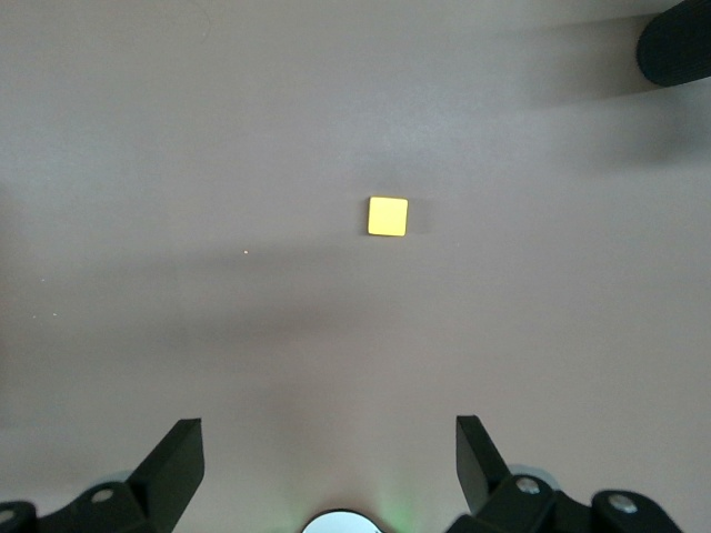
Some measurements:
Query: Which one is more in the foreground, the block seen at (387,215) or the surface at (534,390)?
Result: the block seen at (387,215)
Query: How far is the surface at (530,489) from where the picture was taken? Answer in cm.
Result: 10.2 cm
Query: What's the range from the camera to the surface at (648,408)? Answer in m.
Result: 0.677 m
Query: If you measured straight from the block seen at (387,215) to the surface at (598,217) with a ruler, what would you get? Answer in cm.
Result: 31.3 cm
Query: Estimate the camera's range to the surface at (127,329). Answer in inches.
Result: 25.9 in
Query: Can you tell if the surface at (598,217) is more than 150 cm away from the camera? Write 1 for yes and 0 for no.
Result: 0
